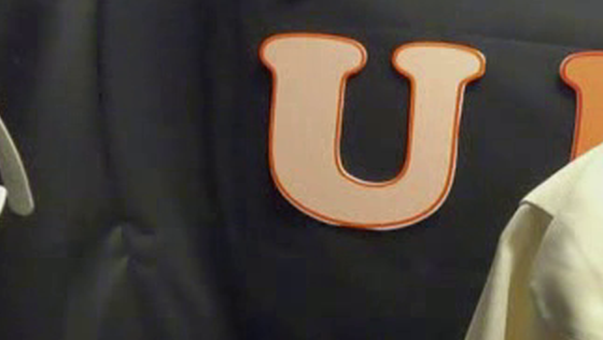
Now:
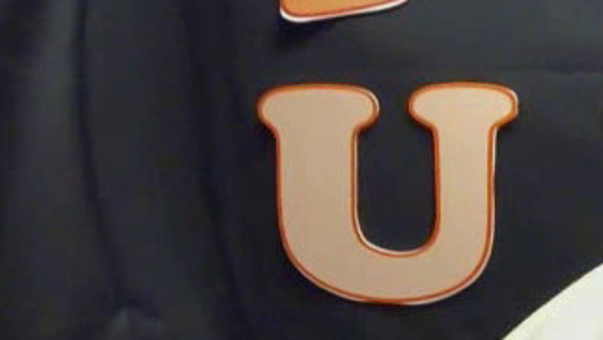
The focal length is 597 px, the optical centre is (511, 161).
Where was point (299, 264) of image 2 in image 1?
[284, 189]
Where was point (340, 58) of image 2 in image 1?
[336, 14]
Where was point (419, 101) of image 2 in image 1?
[401, 56]
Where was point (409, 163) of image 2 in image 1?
[388, 108]
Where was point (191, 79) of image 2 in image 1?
[199, 21]
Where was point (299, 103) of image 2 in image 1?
[297, 49]
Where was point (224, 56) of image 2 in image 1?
[232, 4]
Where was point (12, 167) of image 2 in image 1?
[37, 90]
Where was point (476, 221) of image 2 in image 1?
[441, 161]
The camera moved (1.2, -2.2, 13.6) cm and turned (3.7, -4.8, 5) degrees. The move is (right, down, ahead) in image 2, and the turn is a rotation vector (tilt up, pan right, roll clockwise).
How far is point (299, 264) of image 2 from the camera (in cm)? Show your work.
Same point in image 1: (284, 189)
Lens distortion: too large to triangulate
Estimated depth ≈ 72.4 cm
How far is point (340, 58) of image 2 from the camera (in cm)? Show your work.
Same point in image 1: (336, 14)
Lens distortion: too large to triangulate
Estimated depth ≈ 73.2 cm
